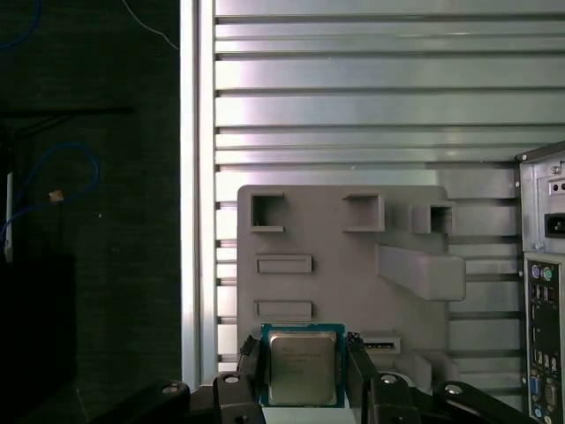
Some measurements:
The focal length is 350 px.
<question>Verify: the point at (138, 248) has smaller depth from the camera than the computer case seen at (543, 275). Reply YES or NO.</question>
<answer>NO</answer>
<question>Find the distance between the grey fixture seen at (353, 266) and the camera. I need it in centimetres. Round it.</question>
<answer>approx. 36 cm</answer>
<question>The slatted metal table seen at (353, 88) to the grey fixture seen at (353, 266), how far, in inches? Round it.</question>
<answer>approx. 7 in</answer>
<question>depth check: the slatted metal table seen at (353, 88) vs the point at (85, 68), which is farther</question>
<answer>the point at (85, 68)</answer>
